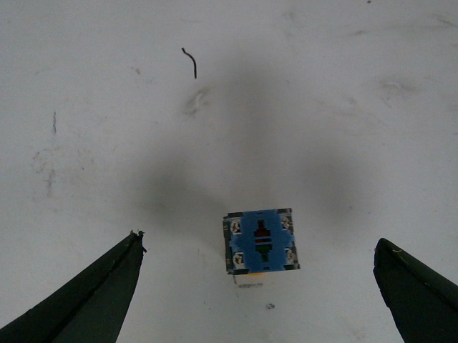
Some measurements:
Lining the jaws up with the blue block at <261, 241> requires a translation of 0.3 inches to the right and 1.0 inches down.
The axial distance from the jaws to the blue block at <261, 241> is 1.0 inches.
